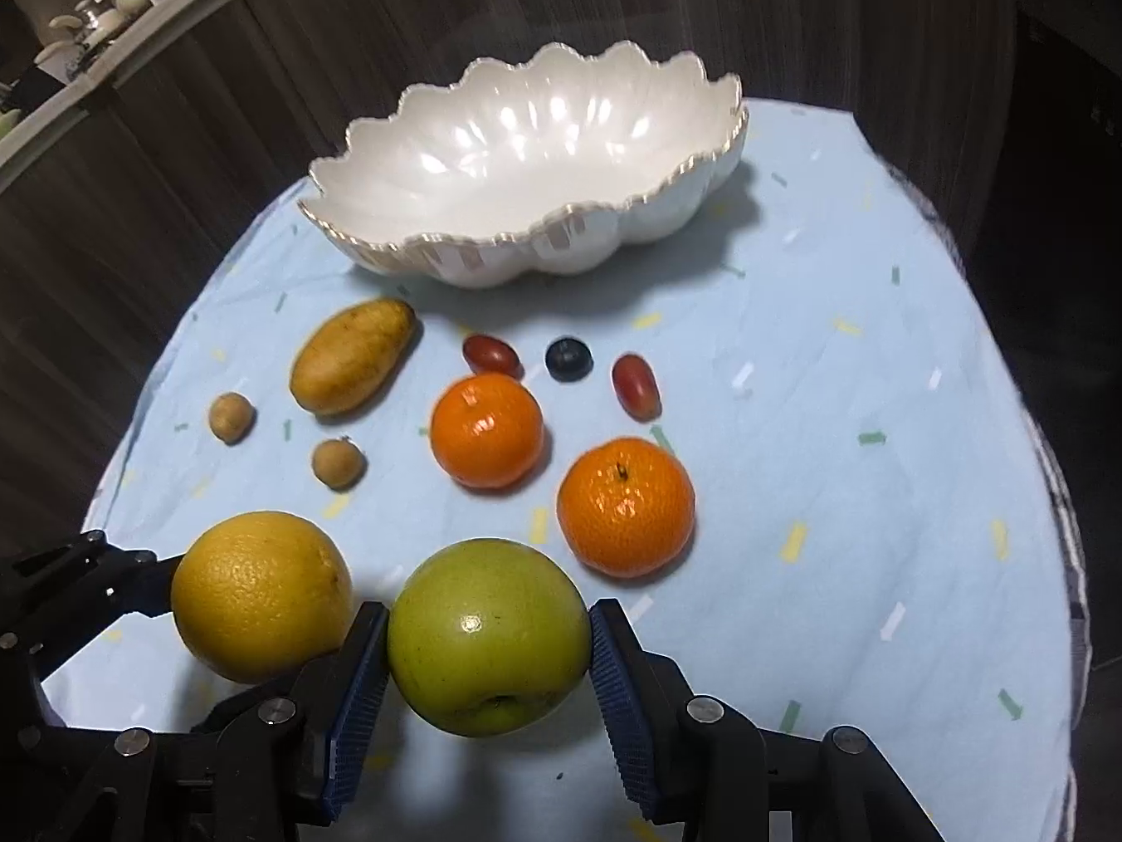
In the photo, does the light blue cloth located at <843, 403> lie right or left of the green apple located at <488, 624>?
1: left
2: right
2: right
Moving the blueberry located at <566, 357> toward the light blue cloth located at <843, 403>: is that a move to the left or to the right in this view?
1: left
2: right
2: right
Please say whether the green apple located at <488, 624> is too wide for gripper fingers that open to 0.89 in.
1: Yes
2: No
1: Yes
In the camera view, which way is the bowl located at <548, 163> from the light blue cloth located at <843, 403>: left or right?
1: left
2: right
1: left
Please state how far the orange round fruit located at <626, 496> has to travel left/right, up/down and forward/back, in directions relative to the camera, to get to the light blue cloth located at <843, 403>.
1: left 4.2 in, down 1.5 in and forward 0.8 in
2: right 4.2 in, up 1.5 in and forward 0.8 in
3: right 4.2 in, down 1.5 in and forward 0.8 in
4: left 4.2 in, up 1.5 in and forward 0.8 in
2: right 4.2 in, up 1.5 in and forward 0.8 in
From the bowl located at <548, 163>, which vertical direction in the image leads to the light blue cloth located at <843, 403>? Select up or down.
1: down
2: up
1: down
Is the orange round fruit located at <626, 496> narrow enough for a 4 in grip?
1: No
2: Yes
2: Yes
